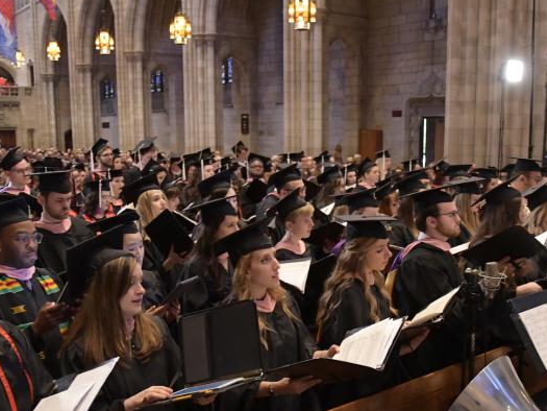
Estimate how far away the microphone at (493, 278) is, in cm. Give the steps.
Opposite edges: (492, 261), (492, 299)
Real size across the view ≈ 16.4 cm
Size in the image = 299 - 261 = 38 px
Focal length ≈ 650 px
Distance = focal length × real size / size in the image = 650 × 16.4 / 38 = 280.5 cm
